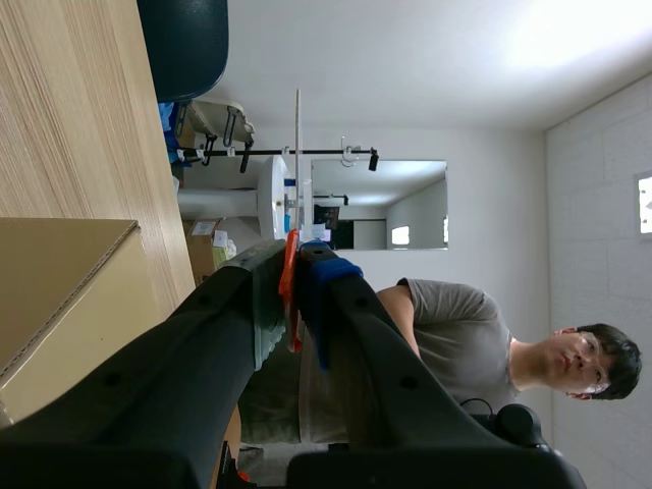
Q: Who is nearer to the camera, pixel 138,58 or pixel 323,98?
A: Pixel 138,58.
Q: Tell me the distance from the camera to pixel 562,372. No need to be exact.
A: 948 mm.
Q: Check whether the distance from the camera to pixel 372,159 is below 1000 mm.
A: No.
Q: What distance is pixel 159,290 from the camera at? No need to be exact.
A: 463 mm.
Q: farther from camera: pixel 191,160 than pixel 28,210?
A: Yes.
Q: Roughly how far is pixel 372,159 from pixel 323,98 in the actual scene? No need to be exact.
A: 498 mm.
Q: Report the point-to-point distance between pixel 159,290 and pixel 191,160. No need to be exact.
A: 1530 mm.
